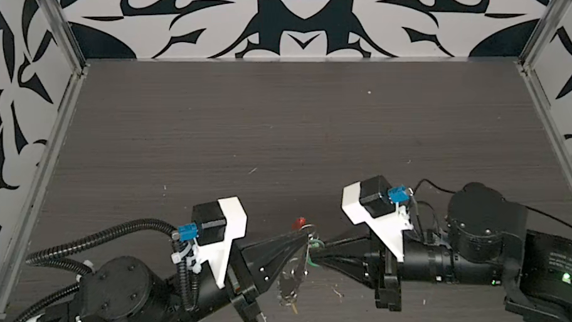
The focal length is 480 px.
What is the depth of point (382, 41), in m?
1.244
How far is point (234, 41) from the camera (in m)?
1.229
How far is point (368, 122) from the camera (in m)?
1.131
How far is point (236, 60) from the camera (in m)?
1.270
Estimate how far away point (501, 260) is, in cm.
45.3
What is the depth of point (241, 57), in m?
1.271
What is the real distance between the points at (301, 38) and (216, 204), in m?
0.822
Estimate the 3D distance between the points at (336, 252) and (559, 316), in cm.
21.9
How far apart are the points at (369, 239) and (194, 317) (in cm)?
20.4
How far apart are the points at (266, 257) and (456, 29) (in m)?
0.902
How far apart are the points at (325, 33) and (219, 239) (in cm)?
84.6
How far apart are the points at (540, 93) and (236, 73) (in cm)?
79.1
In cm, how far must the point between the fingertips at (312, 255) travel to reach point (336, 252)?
3.7
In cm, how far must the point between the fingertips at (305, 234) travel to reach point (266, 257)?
5.6
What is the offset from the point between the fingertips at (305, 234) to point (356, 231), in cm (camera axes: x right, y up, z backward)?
5.8, 0.5, 0.4
